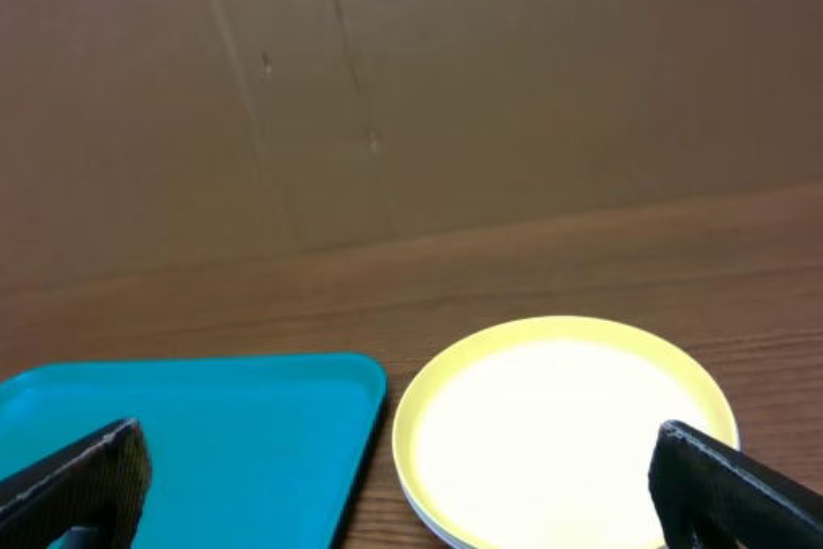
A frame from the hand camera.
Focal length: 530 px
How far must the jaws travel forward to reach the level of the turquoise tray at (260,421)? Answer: The turquoise tray at (260,421) is 236 mm ahead.
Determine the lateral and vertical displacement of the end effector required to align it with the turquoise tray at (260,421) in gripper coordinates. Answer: It's 105 mm to the left and 208 mm down in the gripper's frame.
